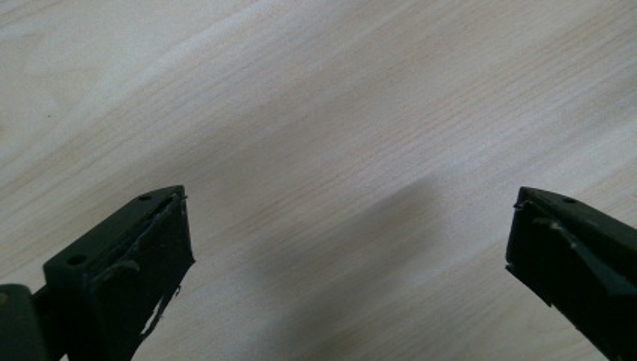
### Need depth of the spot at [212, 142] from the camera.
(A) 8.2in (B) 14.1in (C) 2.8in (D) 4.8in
(D) 4.8in

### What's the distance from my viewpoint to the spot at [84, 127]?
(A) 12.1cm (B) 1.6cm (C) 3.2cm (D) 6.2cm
(A) 12.1cm

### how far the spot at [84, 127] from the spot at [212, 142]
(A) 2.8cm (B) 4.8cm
(B) 4.8cm

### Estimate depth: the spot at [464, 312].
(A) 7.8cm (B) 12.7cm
(B) 12.7cm

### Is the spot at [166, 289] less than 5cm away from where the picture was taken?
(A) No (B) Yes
(A) No

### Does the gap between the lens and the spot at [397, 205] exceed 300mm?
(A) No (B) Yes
(A) No

